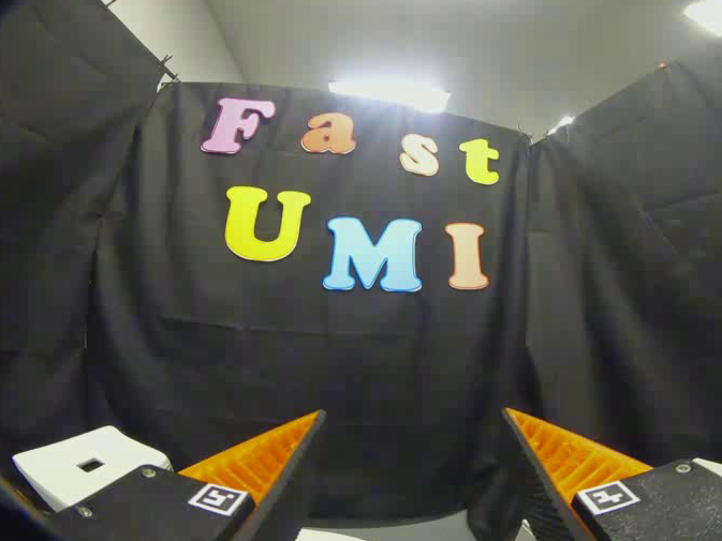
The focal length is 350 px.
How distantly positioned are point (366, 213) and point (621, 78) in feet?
9.283

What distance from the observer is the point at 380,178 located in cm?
137.9

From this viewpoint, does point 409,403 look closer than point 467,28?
Yes

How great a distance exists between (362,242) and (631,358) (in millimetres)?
991

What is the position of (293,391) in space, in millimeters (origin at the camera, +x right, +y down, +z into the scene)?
(-246, 473, 1137)

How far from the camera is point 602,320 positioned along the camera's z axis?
2.655ft

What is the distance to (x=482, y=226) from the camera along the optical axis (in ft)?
4.324

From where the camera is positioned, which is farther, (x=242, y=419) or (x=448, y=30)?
(x=448, y=30)

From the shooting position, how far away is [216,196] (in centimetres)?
128.6

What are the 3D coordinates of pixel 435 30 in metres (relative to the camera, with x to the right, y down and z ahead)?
(0.474, -2.200, 2.137)

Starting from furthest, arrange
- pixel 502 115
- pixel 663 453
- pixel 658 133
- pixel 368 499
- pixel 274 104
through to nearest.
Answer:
pixel 502 115
pixel 274 104
pixel 368 499
pixel 658 133
pixel 663 453

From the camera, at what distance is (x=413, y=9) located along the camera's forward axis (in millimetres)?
1931

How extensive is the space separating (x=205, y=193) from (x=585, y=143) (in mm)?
1489

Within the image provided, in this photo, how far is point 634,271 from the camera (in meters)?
0.749

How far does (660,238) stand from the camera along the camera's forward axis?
675mm

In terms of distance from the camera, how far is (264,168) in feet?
4.440

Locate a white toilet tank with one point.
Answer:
[87,468]

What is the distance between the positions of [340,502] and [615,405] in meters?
1.024
